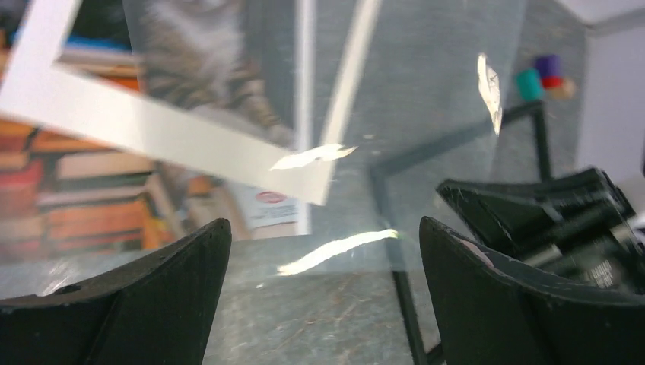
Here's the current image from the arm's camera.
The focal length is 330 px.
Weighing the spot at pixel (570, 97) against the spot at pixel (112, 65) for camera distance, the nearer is the spot at pixel (112, 65).
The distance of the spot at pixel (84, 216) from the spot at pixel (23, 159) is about 6.0 cm.
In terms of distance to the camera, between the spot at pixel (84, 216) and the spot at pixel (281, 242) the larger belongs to the spot at pixel (281, 242).
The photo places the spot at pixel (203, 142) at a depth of 32.3 cm.
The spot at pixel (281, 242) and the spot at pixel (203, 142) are 13.8 cm apart.
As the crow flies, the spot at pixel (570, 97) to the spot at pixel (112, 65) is 84.0 cm.
